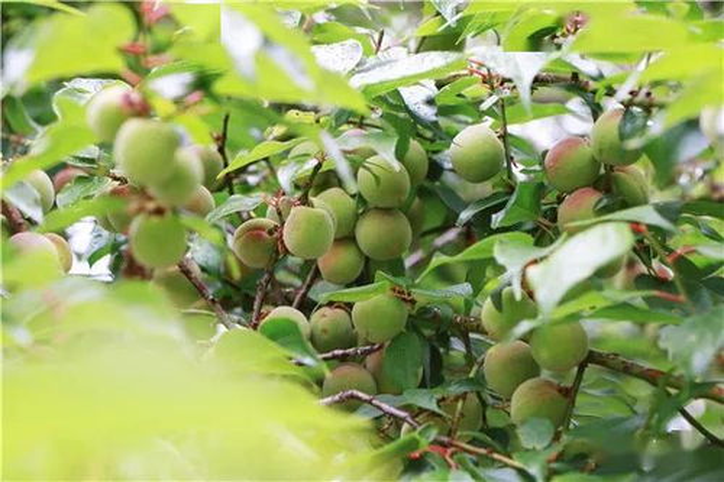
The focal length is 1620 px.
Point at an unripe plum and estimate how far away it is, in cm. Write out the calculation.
Pixel: (146, 151)
Edges: (135, 119), (157, 183)
Size in pixels = sqrt((157 - 135)**2 + (183 - 119)**2) = 68 px
Physical size ~ 3.2 cm
Distance from the camera = focal length * physical size / size in pixels = 1620 * 3.2 / 68 = 76.2 cm
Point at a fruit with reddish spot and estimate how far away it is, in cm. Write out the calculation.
Pixel: (477, 154)
Edges: (472, 126), (481, 181)
Size in pixels = sqrt((481 - 472)**2 + (181 - 126)**2) = 56 px
Physical size ~ 3.8 cm
Distance from the camera = focal length * physical size / size in pixels = 1620 * 3.8 / 56 = 109.9 cm
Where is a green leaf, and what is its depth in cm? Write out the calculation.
Pixel: (578, 261)
Edges: (535, 291), (627, 226)
Size in pixels = sqrt((627 - 535)**2 + (291 - 226)**2) = 113 px
Physical size ~ 5.5 cm
Distance from the camera = focal length * physical size / size in pixels = 1620 * 5.5 / 113 = 78.8 cm
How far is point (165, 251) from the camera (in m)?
0.791
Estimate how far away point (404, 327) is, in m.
1.107
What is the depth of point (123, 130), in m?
0.769
